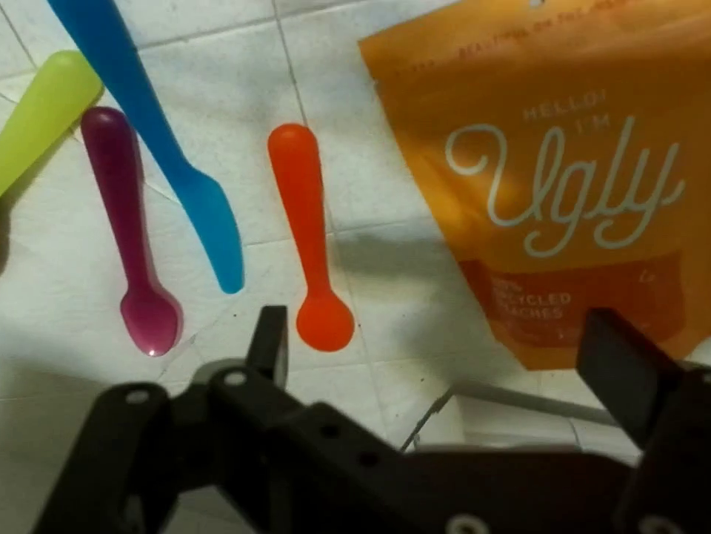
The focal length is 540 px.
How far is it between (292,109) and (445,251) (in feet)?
0.359

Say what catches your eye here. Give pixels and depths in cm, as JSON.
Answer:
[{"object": "orange pouch", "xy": [561, 171], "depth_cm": 22.5}, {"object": "purple spoon", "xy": [124, 215], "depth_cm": 26.9}, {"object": "orange spoon", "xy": [309, 223], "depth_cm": 27.6}, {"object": "blue knife", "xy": [148, 127], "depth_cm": 24.1}, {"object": "yellow-green spoon", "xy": [0, 171], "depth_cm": 24.7}]

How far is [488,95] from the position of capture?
8.69 inches

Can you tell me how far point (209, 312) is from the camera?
323 millimetres

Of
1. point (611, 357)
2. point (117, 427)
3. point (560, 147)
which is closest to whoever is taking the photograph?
point (117, 427)

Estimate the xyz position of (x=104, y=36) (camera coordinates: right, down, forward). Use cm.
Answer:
(-10.1, -9.3, 21.6)

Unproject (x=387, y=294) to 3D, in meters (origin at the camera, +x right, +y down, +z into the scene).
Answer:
(0.018, 0.016, 0.311)

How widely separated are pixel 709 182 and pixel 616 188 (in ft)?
0.107

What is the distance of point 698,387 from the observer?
0.384 ft

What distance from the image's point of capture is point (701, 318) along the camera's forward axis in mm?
250

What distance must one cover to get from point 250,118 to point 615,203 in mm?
157

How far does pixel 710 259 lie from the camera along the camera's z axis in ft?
0.764

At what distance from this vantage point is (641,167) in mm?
216

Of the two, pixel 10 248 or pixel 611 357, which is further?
pixel 10 248

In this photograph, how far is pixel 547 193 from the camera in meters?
0.231

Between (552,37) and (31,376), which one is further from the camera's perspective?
(31,376)

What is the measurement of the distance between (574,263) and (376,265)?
0.101m

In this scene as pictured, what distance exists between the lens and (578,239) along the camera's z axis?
235 millimetres
